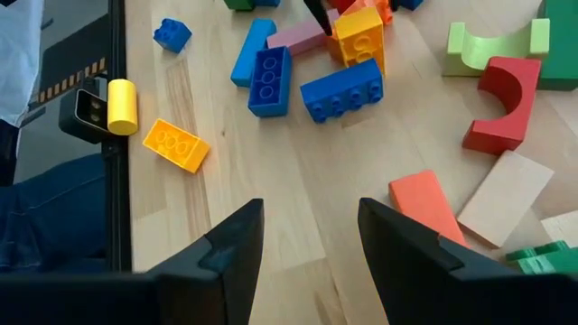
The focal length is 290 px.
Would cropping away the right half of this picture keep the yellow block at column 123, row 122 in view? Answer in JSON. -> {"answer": "yes"}
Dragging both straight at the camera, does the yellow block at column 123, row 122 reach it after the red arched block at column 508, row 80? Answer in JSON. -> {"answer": "yes"}
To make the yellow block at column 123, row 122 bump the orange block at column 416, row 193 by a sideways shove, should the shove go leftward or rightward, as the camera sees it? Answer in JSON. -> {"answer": "rightward"}
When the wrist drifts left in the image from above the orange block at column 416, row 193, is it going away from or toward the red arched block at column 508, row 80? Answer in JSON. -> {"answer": "away from"}
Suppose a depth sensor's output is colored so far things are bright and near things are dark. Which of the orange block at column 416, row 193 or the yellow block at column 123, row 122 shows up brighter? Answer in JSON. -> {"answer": "the yellow block"}
